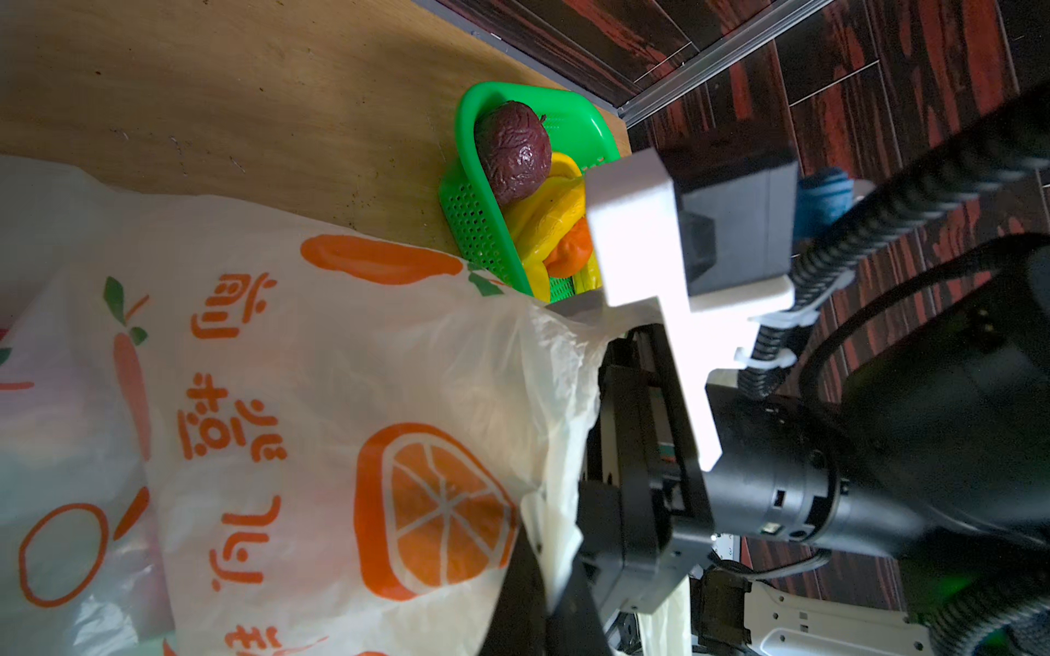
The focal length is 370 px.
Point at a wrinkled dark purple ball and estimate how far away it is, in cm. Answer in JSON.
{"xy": [512, 140], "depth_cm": 30.1}
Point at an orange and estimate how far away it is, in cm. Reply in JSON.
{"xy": [435, 522], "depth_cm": 10.1}
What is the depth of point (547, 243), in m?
0.347
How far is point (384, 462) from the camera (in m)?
0.107
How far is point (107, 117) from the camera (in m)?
0.216
